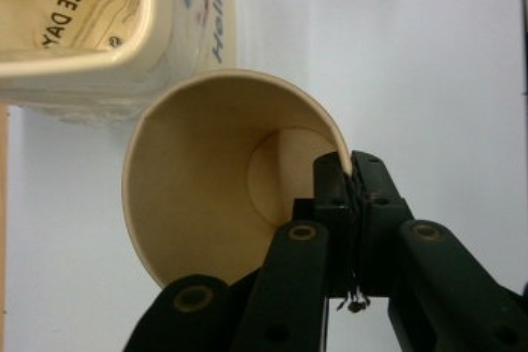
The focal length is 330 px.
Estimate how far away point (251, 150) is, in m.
0.19
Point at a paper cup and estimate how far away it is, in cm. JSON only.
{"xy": [213, 193], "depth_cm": 17.0}
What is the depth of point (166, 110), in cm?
11.3
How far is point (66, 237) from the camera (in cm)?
32.4
